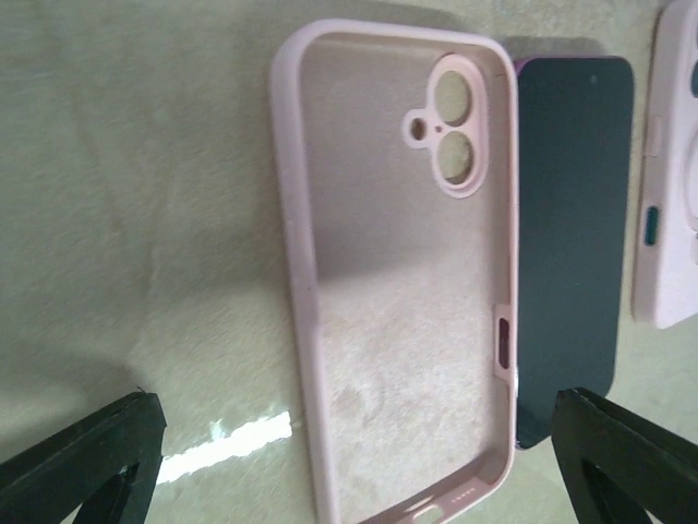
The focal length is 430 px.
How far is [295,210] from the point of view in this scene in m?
0.108

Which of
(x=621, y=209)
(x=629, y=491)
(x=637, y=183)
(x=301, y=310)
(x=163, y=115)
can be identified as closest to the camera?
(x=629, y=491)

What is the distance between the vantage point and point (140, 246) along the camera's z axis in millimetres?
93

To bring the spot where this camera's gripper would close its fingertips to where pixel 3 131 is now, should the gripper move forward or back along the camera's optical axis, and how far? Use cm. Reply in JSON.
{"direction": "back", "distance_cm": 1.8}

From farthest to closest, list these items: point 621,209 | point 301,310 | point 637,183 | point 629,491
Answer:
point 637,183, point 621,209, point 301,310, point 629,491

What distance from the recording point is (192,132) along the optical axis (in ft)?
0.310

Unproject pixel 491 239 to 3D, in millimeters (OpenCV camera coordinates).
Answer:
(49, -8, 149)

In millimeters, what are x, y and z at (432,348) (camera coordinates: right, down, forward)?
(27, 29, 143)

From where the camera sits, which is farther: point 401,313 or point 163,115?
point 401,313

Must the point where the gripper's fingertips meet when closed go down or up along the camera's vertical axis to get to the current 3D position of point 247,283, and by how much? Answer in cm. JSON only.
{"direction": "up", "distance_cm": 2.9}

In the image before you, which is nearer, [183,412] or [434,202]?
[183,412]

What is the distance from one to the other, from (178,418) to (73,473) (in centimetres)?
3.6

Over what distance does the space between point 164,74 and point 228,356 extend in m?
0.066

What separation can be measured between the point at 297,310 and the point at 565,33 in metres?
0.140

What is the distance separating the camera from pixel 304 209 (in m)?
0.108

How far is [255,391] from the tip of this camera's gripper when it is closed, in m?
0.031

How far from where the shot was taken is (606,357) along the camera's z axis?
0.622 ft

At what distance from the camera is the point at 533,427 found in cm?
16.9

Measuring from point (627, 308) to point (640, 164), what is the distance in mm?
69

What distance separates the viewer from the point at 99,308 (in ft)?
0.296

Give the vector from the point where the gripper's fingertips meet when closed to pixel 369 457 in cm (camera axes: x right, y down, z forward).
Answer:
(0.5, 2.8, 4.1)

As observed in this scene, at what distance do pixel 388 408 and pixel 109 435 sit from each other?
84mm

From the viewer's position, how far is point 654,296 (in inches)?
7.94

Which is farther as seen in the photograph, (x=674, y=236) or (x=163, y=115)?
(x=674, y=236)

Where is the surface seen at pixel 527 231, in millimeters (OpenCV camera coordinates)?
(61, -11, 146)

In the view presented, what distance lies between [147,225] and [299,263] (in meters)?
0.037

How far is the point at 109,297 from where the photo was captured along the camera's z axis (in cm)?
9.1
